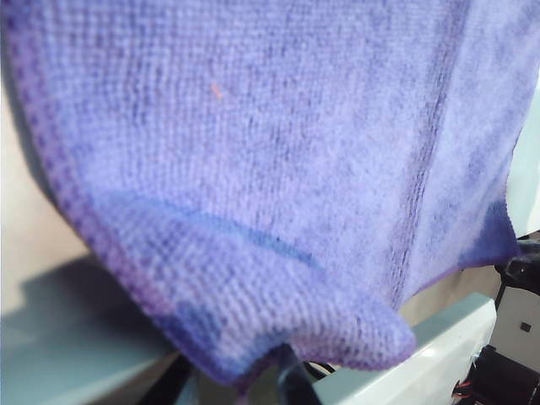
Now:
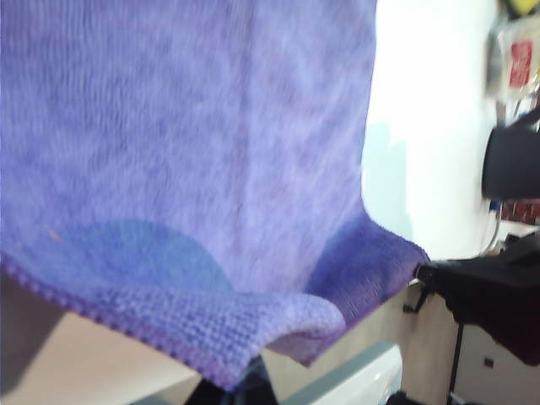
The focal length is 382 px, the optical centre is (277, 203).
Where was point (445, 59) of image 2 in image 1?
out of view
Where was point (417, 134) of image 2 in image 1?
out of view
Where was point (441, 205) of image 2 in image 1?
out of view
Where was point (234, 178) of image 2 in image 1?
[444, 67]
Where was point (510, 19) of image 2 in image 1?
out of view
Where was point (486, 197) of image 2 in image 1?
out of view
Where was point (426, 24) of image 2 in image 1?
out of view
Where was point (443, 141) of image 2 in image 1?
out of view
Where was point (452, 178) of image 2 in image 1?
out of view
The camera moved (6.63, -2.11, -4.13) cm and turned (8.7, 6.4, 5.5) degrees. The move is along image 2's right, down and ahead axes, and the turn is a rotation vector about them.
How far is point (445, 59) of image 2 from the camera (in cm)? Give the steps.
Match in image 1: out of view, so can't triangulate
Estimated depth ≈ 45.9 cm
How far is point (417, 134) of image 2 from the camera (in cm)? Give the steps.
Match in image 1: out of view, so can't triangulate
Estimated depth ≈ 42.1 cm
